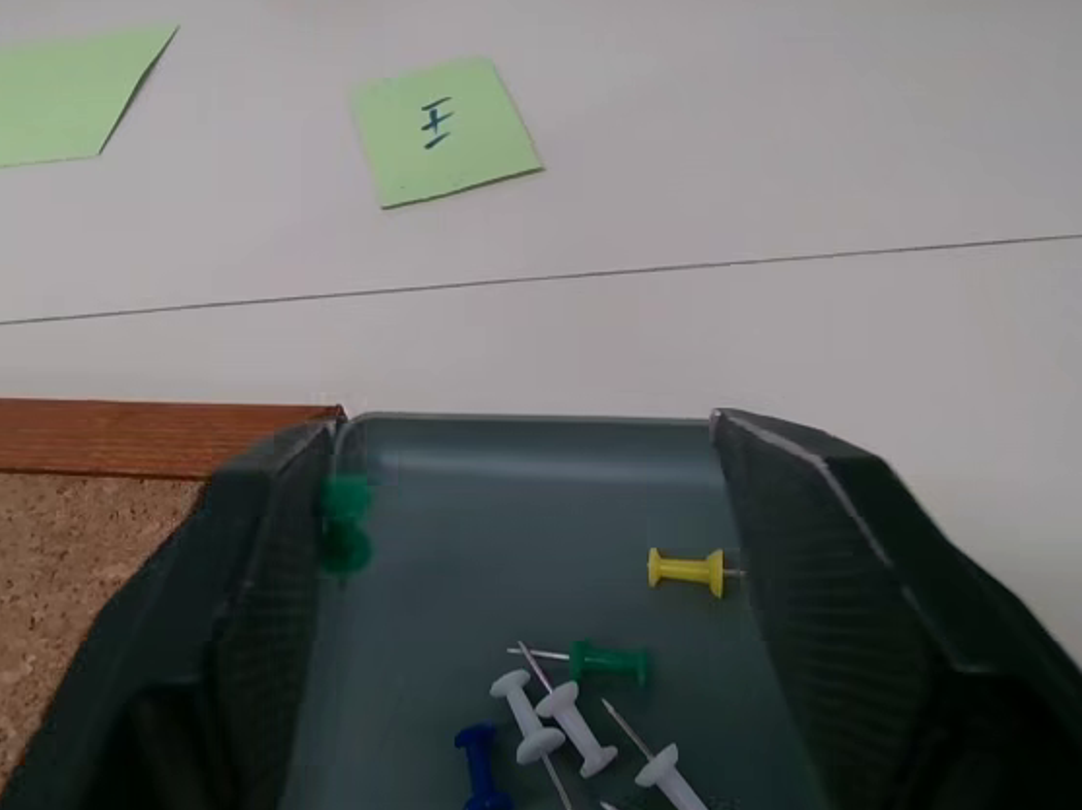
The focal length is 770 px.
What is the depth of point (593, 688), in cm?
13.6
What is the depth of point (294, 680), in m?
0.08
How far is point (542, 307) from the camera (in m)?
0.20
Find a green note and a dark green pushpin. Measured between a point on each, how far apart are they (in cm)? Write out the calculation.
Green note: pixel (441, 127), depth ~ 26.9 cm
Dark green pushpin: pixel (583, 657), depth ~ 13.8 cm
Gap across the image ~ 13.9 cm
Depth gap = 26.9 - 13.8 = 13.1 cm
Total distance = sqrt(gap across the image**2 + depth gap**2) = sqrt(13.9**2 + 13.1**2) = 19.1 cm
